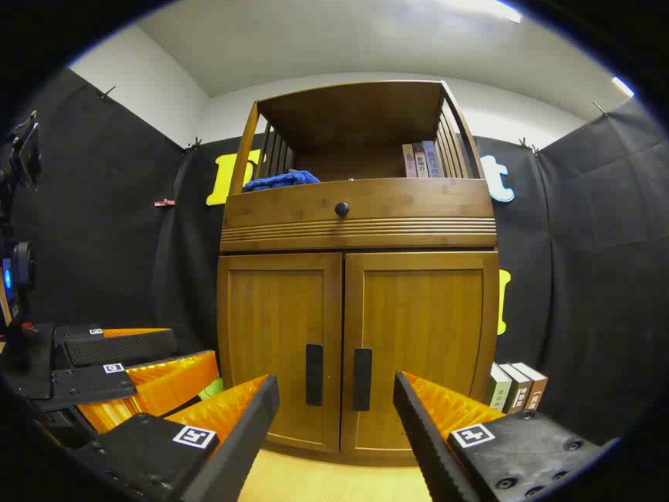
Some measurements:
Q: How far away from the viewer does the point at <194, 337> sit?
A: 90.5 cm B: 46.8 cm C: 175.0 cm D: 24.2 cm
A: A: 90.5 cm
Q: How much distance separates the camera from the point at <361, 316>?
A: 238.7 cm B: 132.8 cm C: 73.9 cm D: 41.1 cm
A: D: 41.1 cm
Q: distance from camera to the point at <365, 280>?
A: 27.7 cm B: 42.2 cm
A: B: 42.2 cm
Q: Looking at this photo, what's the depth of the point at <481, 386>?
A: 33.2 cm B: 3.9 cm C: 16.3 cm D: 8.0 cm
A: A: 33.2 cm
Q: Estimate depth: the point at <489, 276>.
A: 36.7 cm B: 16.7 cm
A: A: 36.7 cm
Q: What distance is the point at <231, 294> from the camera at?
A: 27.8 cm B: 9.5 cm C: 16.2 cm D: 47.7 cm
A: D: 47.7 cm
